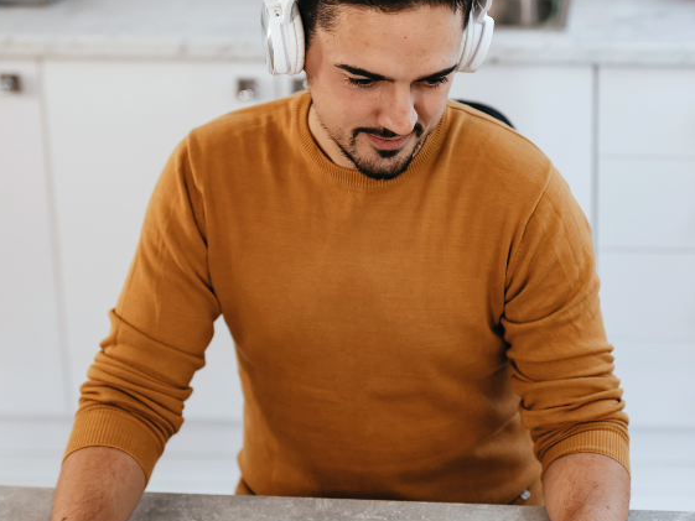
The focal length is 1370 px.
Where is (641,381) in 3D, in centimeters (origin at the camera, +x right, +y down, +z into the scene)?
(59, 25, 274)

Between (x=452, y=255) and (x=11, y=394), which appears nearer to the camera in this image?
(x=452, y=255)

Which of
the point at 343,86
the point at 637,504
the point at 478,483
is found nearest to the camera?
the point at 343,86

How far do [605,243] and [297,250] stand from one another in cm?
125

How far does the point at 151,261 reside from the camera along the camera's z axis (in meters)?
1.51

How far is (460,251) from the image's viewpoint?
58.4 inches

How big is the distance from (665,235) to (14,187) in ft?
4.16

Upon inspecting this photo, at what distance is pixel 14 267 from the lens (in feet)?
9.07

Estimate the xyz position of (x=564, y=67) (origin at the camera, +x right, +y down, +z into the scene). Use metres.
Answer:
(0.40, -0.35, 2.52)

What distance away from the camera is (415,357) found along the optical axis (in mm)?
1520

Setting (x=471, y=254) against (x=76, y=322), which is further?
(x=76, y=322)

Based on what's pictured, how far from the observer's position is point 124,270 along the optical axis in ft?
9.00

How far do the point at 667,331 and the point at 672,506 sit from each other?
35cm

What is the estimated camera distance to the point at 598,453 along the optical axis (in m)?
1.38

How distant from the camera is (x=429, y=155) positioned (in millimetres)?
1502

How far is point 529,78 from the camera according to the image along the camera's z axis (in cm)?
253

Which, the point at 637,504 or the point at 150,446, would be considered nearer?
the point at 150,446

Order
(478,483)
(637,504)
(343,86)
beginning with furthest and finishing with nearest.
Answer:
(637,504) → (478,483) → (343,86)

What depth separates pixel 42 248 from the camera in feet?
9.00

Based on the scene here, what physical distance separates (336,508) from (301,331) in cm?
24

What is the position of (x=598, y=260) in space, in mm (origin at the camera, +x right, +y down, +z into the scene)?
(486, 0, 2629)

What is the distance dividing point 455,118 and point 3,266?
1.48 meters

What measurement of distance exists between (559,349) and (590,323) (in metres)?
0.05
